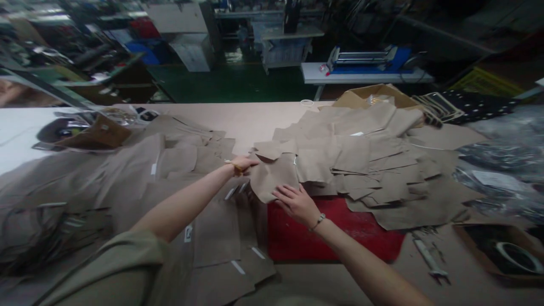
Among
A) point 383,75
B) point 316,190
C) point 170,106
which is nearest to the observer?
point 316,190

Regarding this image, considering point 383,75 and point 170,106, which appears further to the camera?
point 383,75

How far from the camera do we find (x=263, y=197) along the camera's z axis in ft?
1.241

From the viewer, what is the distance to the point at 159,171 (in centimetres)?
55.5

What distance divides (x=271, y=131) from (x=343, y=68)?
1.243m

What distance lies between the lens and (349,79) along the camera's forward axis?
1297 mm

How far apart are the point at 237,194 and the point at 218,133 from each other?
1.562 feet

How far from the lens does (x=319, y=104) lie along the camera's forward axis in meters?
0.919

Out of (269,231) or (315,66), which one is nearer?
(269,231)

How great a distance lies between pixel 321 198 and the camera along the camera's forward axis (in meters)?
0.522

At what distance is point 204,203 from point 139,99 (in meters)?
2.032

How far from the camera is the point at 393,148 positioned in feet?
1.912

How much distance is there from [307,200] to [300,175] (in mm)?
114

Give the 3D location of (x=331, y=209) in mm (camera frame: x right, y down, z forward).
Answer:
(246, 280, 504)

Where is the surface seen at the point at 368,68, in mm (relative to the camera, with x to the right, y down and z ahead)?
(970, -1070, 1269)

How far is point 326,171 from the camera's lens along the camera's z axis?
1.606 ft

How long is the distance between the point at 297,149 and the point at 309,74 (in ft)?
4.239

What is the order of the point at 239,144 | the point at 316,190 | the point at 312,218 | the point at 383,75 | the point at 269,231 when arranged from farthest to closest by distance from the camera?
the point at 383,75 → the point at 239,144 → the point at 316,190 → the point at 269,231 → the point at 312,218

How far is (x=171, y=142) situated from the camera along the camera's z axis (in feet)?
2.142

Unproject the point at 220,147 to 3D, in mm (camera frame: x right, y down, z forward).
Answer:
(-239, -43, 709)

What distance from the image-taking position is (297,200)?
35.7cm

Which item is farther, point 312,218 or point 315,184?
point 315,184

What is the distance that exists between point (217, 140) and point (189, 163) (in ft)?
0.776
